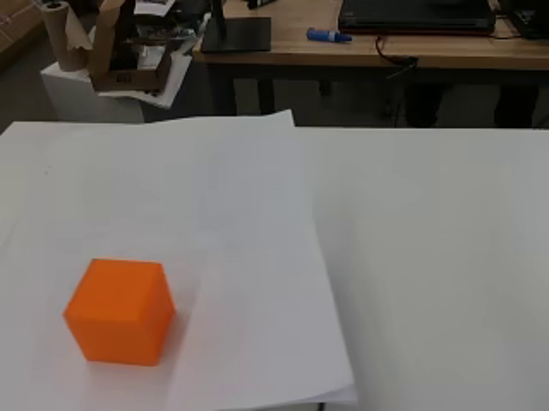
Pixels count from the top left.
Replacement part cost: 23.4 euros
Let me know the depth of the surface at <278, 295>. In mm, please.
319 mm

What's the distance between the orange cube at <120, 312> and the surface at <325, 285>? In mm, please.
123 mm

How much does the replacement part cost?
23.4 euros

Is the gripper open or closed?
The gripper can't be seen

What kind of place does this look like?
A workshop or office

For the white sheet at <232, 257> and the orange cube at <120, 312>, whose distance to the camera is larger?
the white sheet

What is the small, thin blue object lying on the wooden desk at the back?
It looks like a blue marker pen.

